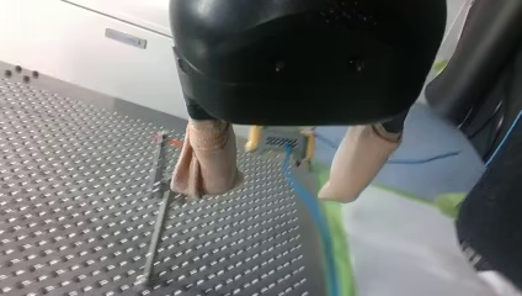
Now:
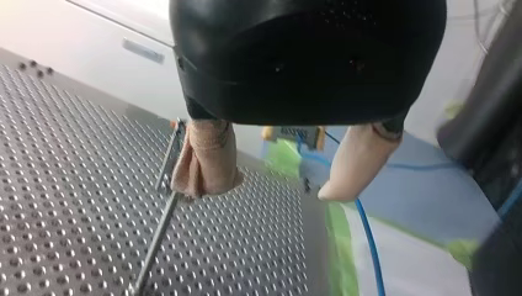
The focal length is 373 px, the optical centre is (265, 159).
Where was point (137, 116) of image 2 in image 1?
[126, 111]
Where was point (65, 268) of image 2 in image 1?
[77, 267]
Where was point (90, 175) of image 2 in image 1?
[88, 177]
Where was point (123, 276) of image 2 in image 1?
[130, 269]
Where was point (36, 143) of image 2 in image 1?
[32, 152]
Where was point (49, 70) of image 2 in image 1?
[35, 74]
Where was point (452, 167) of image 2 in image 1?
[441, 122]
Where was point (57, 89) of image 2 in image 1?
[45, 93]
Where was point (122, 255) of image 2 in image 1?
[127, 249]
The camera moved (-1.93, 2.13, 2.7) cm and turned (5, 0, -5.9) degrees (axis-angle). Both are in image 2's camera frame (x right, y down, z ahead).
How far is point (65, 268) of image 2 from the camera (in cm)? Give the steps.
Match in image 1: (77, 267)
Lens distortion: small
Without the rotation = (77, 267) rotated by (-5, 0, 5.9) degrees = (60, 282)
Parallax in y = 282 - 268 = 14 px
Pixels from centre = 282 - 159 = 123 px
Depth = (focal length × move down - pixels from centre × move ahead) / parallax = (373 × 2.13 - 123 × 2.7) / 14 = (794.49 - 332.1) / 14 = 462.39 / 14 = 33.0 cm
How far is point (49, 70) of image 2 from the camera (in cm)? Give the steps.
Match in image 1: (35, 74)
Lens distortion: small
Without the rotation = (35, 74) rotated by (-5, 0, 5.9) degrees = (47, 85)
Parallax in y = 85 - 70 = 15 px
Pixels from centre = 85 - 159 = -74 px
Depth = (focal length × move down - pixels from centre × move ahead) / parallax = (373 × 2.13 - (-74) × 2.7) / 15 = (794.49 - (-199.8)) / 15 = 994.29 / 15 = 66.3 cm
